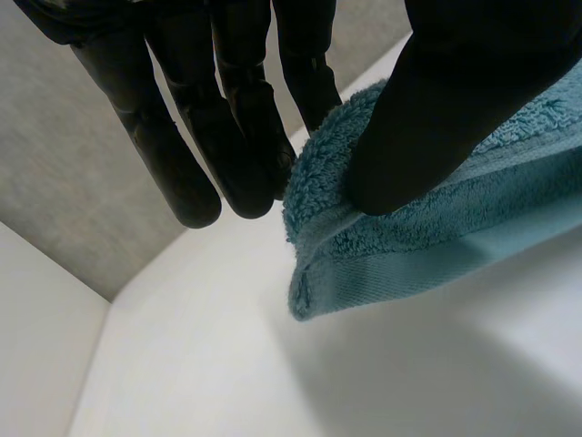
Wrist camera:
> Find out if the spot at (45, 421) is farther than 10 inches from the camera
yes
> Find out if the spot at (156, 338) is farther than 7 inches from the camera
yes
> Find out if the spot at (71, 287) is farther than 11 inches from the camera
yes
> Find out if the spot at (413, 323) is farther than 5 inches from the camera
yes
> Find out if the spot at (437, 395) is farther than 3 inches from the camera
yes
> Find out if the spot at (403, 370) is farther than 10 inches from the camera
no
